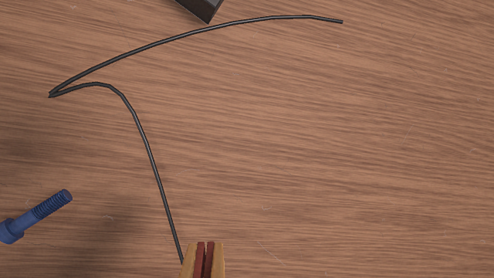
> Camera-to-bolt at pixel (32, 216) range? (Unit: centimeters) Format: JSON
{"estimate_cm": 19.4}
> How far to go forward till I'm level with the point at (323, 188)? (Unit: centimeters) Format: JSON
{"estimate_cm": 12.8}
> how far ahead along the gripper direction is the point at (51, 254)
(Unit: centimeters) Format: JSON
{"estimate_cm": 7.2}
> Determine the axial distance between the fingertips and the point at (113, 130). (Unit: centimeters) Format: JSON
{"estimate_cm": 11.5}
